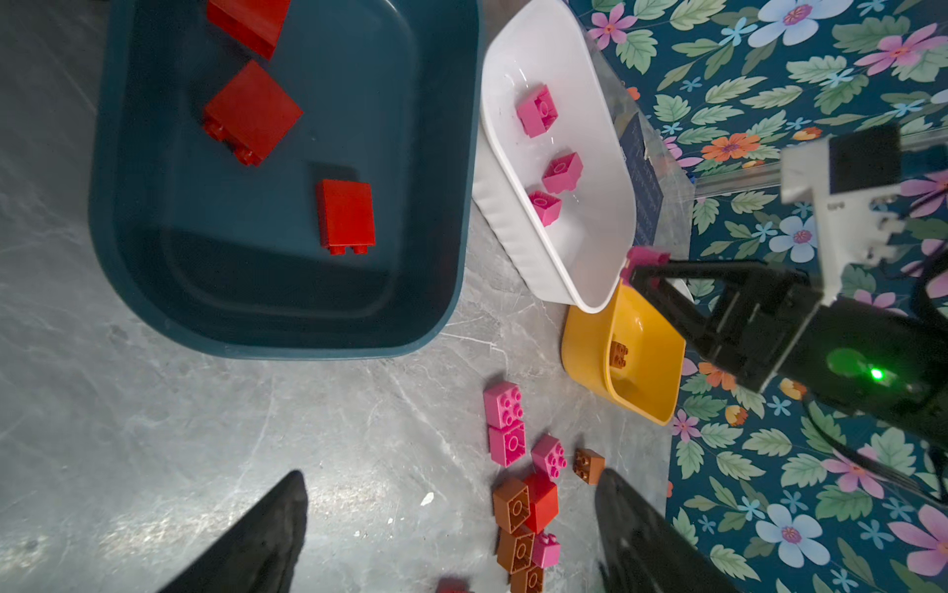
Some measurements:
Q1. At a constant speed, which of the red lego @ (252, 114) or the pink brick @ (508, 439) would the camera reach later if heading straight for it?
A1. the pink brick

Q2. Of the pink brick @ (508, 439) and the red lego @ (252, 114), how many sit further right in the photo than the red lego @ (252, 114): none or one?
A2. one

Q3. Sweeping your eyes across from the left edge, would the red lego @ (252, 114) be seen after or before the midpoint?
A3. before

Q4. Does moving the yellow bin @ (640, 386) to the image centre require decreasing its x-coordinate?
A4. yes

